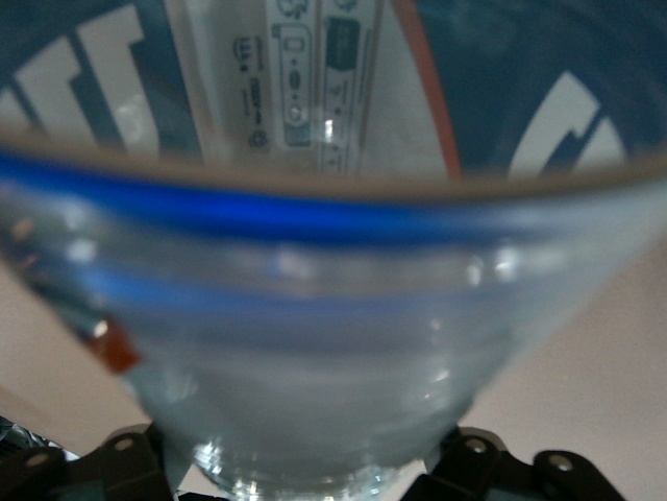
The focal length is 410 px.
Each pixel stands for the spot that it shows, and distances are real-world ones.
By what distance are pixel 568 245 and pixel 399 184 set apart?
0.09 meters

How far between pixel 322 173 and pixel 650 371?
173mm

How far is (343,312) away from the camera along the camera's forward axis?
211 mm

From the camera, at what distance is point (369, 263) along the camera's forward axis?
0.20 meters

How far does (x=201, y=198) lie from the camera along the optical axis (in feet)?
0.74

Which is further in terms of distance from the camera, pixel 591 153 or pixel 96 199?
pixel 96 199

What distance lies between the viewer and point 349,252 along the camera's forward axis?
0.21 meters

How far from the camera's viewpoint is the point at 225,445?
7.35 inches

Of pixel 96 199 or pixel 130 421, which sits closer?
pixel 96 199

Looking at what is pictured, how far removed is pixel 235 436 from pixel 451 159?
17.6cm

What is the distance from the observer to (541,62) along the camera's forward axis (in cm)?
19.7

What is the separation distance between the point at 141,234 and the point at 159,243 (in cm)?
1.2

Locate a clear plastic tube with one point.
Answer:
(313, 343)

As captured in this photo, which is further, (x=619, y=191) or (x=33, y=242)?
(x=33, y=242)

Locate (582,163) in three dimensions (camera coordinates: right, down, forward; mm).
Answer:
(123, -46, 200)

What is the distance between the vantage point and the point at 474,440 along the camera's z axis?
0.11m

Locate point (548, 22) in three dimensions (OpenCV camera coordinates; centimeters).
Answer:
(7.7, -8.4, 14.4)

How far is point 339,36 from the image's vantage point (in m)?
0.20
